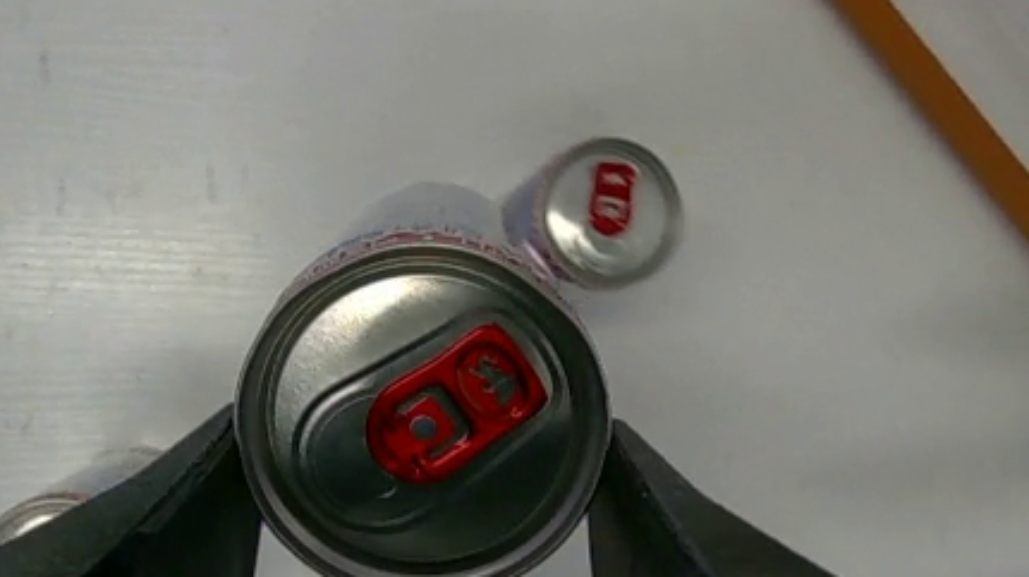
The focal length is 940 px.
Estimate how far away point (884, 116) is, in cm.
48.0
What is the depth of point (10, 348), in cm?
40.5
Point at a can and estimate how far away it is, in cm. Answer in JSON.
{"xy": [422, 422], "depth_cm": 12.8}
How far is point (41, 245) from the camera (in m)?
0.408
